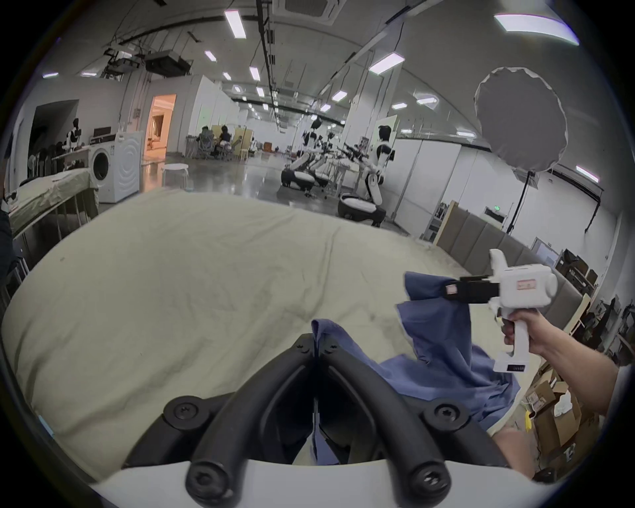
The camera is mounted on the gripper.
Input: Estimate depth: pixel x=398, y=355. Roughly is fine. Use a full sentence.
Output: The range from the camera to pixel x=398, y=355 is 33 cm.
Input: If you measured straight from pixel x=178, y=388 to pixel x=157, y=294 with a ruler, what would you get? Roughly is fine. Use a full sentence.
Output: The actual distance between pixel x=178, y=388 and pixel x=157, y=294 is close to 20 cm.
Input: What's the camera depth reading for pixel x=178, y=388? Roughly is fine. Use a full sentence.
Output: Pixel x=178, y=388 is at a depth of 17 cm.
Input: How far does pixel x=380, y=215 lie from the point of view of this shot? Roughly is fine. Use a full sentence.
Output: Measured from the camera, pixel x=380, y=215 is 270 cm away.
Input: What's the distance from my viewpoint to pixel x=436, y=209? Roughly is fine. Use a full sentence.
Output: Relative to the camera, pixel x=436, y=209 sits at a depth of 254 cm.
